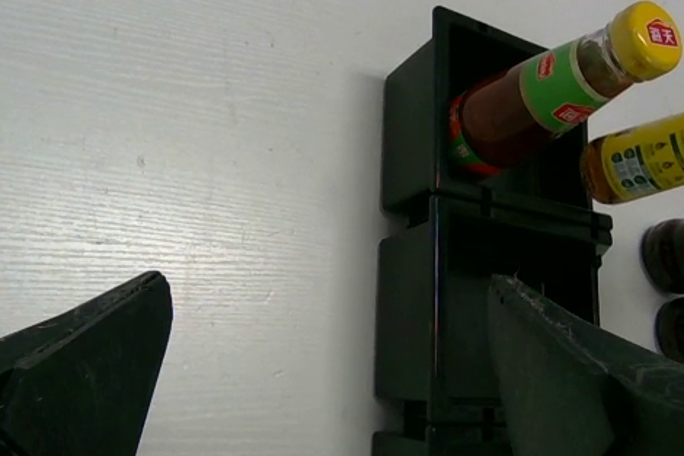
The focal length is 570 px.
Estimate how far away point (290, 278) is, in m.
0.35
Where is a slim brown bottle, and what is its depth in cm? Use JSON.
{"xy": [534, 102], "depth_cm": 28.4}
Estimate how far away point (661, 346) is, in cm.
48.2
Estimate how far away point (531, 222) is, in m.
0.34
